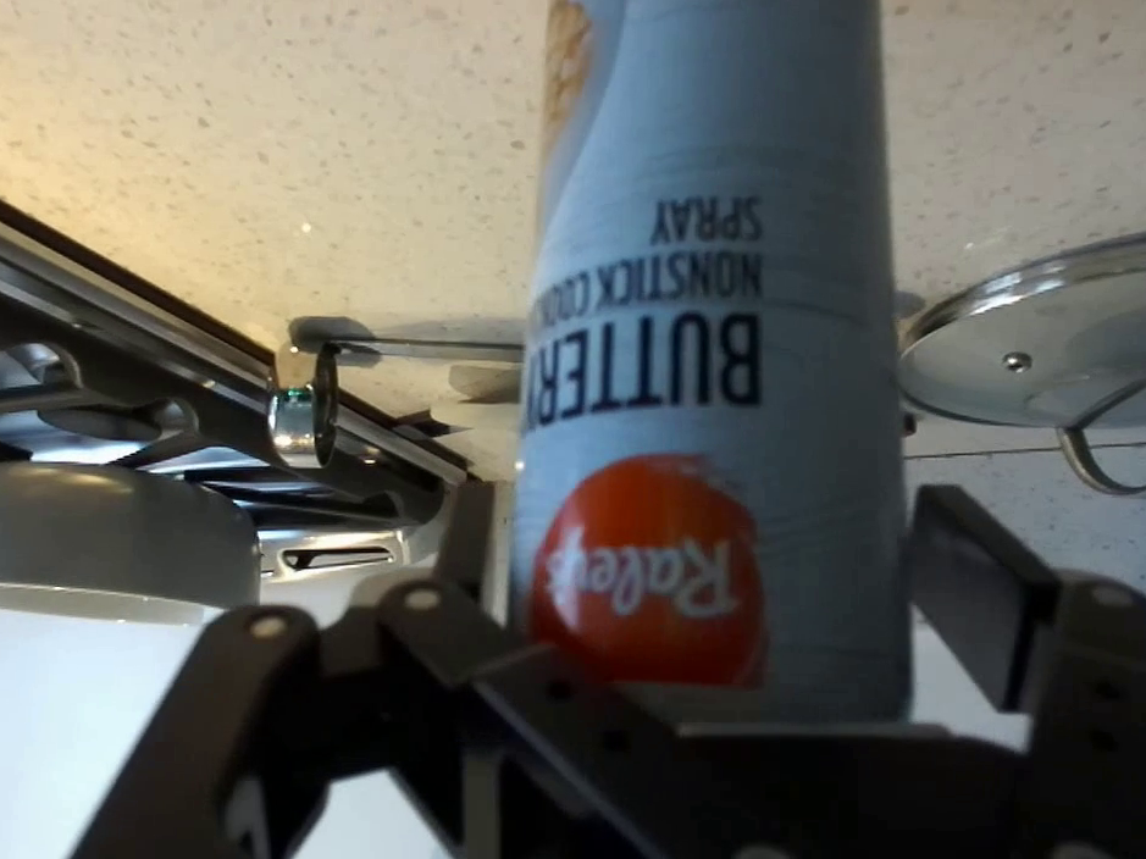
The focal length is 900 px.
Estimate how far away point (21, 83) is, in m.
0.233
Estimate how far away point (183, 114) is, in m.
0.243
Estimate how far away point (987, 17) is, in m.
0.199
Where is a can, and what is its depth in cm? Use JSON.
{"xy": [707, 574], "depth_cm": 10.8}
